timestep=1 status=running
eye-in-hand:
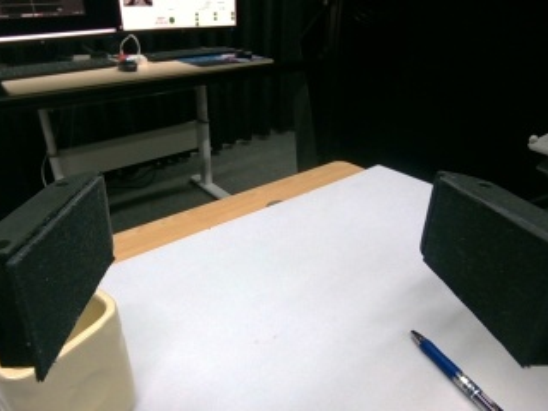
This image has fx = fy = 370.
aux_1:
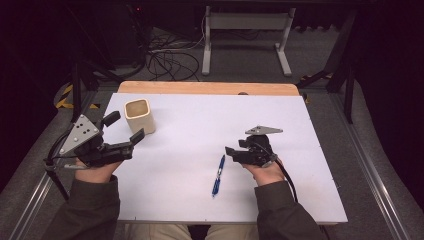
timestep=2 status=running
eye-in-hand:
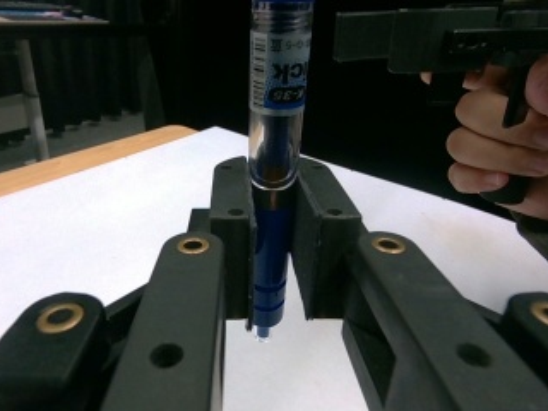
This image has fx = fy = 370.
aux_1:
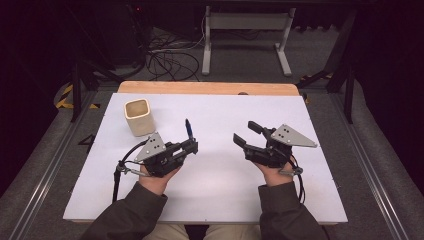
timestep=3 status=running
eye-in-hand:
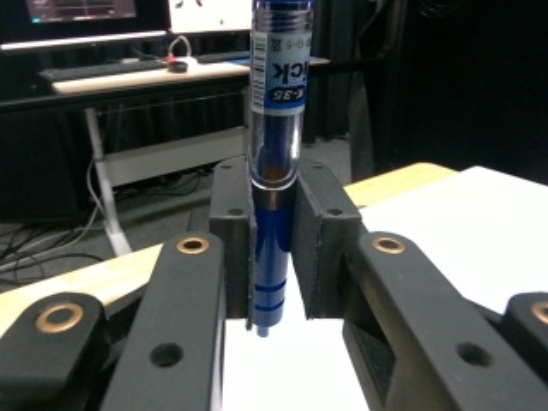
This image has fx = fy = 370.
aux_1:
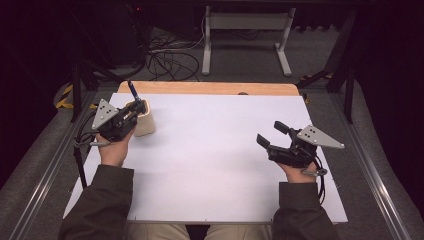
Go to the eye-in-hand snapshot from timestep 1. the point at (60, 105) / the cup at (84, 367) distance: 39.7 inches
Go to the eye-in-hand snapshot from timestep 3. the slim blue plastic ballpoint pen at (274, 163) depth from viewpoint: 3.1 inches
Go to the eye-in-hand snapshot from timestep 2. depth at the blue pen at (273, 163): 3.0 inches
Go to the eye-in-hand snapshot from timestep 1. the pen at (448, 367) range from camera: 13.4 inches
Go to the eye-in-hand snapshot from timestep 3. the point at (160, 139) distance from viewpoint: 80.0 inches
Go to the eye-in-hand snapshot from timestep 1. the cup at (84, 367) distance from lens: 8.9 inches
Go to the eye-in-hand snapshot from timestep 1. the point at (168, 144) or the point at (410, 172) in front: the point at (410, 172)
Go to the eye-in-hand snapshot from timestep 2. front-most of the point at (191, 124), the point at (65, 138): the point at (191, 124)
